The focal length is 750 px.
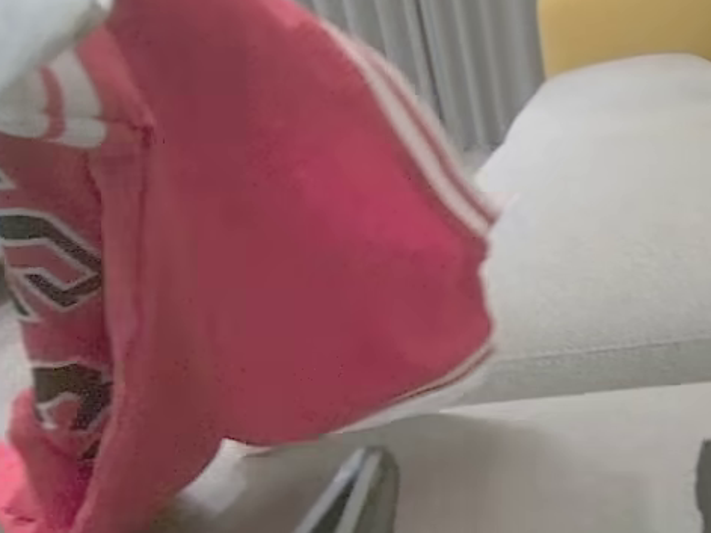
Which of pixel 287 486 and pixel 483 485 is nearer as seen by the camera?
pixel 483 485

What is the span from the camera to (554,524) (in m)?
0.265

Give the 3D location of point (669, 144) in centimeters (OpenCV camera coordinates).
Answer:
(41.3, -16.9, 97.2)

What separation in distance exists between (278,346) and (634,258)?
1.328ft

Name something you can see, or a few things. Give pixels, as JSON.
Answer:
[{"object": "red mesh garment", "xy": [251, 258]}]

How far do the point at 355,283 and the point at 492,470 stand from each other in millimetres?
106

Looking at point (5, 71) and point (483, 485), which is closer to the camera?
point (5, 71)

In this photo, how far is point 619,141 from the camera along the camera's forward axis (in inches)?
41.69

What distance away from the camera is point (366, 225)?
283 mm

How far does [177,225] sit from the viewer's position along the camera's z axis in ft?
0.844

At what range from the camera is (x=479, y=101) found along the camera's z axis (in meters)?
3.624

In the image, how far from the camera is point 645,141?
102.2cm

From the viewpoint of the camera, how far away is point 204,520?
33.7cm

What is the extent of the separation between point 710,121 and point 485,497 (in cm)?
99.5

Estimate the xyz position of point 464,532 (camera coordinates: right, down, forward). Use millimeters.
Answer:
(40, 102, 277)

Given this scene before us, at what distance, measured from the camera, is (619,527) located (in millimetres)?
252

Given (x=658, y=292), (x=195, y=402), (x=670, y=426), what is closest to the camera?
(x=195, y=402)

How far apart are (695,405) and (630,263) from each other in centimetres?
27.5
